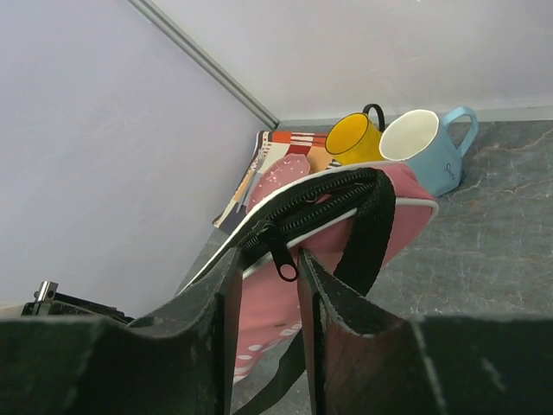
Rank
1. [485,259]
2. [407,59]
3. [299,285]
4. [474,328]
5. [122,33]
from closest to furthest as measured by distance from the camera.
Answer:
[474,328], [299,285], [485,259], [407,59], [122,33]

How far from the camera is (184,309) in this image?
0.082 meters

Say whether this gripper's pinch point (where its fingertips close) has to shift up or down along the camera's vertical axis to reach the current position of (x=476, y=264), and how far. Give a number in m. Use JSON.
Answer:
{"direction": "down", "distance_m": 0.047}

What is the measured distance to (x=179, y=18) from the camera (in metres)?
0.818

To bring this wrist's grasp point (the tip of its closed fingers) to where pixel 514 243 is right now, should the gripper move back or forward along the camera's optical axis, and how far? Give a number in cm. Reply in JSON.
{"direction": "forward", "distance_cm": 24.0}

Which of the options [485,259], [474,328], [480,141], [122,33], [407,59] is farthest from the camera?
[122,33]

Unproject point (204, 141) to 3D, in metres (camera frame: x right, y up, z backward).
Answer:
(-0.200, 0.190, -0.956)

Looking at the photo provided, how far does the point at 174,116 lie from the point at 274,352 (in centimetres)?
65.1

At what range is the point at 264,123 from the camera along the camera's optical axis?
3.392 ft

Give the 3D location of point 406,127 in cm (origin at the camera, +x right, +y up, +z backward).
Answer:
(17.6, 10.8, -44.9)

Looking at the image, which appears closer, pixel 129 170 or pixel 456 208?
pixel 456 208

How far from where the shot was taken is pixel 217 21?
73.3 cm

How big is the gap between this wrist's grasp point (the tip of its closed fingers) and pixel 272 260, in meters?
0.004

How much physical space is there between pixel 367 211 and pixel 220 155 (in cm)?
88.3

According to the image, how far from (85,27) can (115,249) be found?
0.538 meters

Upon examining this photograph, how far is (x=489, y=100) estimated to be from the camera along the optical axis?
51.0 centimetres

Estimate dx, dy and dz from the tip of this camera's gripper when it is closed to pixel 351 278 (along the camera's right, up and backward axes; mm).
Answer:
(38, -12, -9)

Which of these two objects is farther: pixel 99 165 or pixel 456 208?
pixel 99 165

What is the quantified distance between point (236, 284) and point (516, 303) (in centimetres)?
37.1

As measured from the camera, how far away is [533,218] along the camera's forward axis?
38.9 cm

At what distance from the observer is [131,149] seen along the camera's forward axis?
0.863 meters

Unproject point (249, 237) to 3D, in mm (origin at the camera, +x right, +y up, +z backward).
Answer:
(-11, -13, -150)

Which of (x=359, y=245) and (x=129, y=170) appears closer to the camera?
(x=359, y=245)

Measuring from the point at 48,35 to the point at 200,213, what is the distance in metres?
0.545

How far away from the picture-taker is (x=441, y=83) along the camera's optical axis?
0.536 meters

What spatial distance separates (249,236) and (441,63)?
495 mm

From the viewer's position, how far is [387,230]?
149mm
